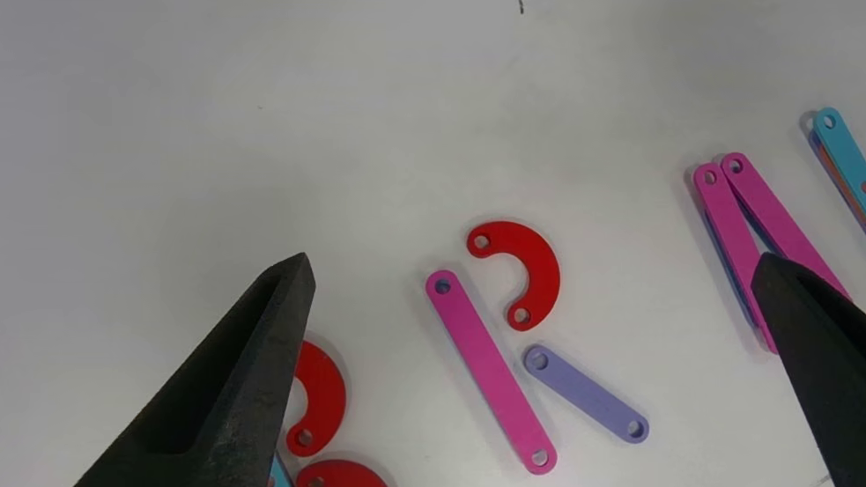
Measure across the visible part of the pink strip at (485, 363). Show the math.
True size: about 13.2 cm
Opposite edges: (434, 273), (547, 471)
Apparent size = sqrt((547 - 434)^2 + (471 - 273)^2) = 228 px
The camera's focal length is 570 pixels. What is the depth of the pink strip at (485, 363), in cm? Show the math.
Distance = focal length * true size / apparent size = 570 * 13.2 / 228 = 33.0 cm
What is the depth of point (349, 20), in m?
0.357
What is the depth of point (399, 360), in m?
0.334
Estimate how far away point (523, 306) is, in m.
0.343
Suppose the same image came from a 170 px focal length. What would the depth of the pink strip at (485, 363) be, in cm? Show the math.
Distance = focal length * true size / apparent size = 170 * 13.2 / 228 = 9.8 cm
